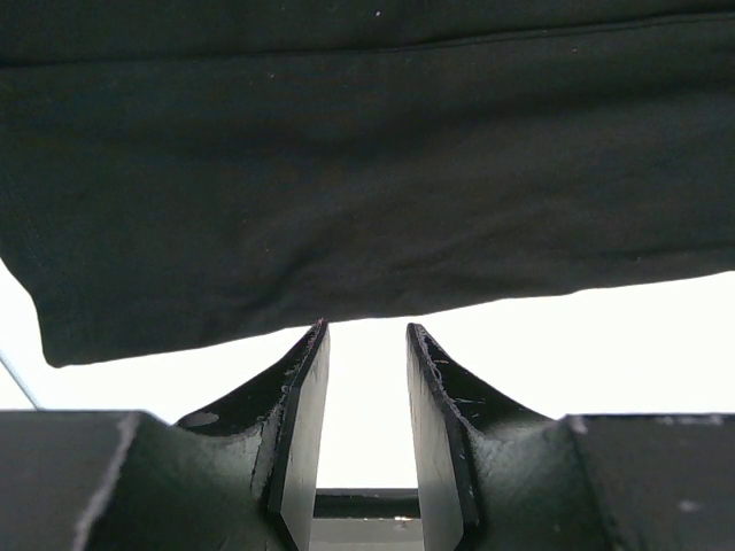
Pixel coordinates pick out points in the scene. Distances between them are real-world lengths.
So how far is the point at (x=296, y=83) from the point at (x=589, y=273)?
7.9 inches
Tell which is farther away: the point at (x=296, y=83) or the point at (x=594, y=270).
The point at (x=594, y=270)
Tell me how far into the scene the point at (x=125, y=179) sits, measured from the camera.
9.0 inches
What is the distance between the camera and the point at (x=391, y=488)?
15.2 inches
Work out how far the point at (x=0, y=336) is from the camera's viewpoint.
10.9 inches
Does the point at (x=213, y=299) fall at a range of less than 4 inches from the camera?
Nope
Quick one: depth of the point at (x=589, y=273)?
10.7 inches
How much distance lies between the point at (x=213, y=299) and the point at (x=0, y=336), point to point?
5.5 inches
